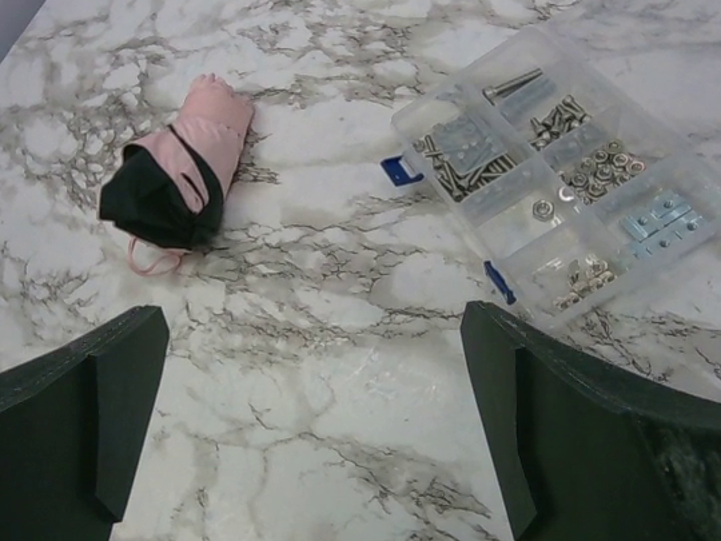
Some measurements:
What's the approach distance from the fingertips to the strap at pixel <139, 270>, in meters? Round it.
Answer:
The approach-axis offset between the TCP and the strap at pixel <139, 270> is 0.22 m.
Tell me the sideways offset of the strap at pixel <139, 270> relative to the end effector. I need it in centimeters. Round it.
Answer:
The side offset from the fingertips to the strap at pixel <139, 270> works out to 18 cm to the left.
